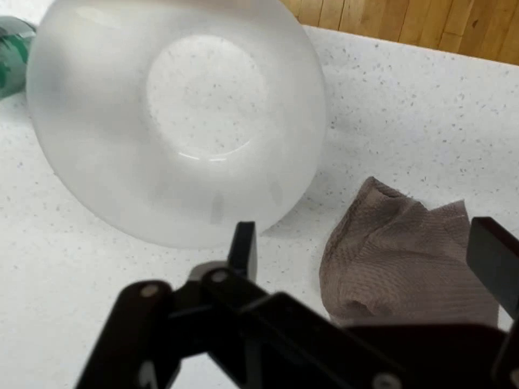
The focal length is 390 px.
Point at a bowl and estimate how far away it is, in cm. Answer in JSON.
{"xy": [175, 85], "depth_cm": 33.8}
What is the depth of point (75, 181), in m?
0.287
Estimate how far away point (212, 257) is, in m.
0.406
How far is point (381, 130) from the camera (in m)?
0.351
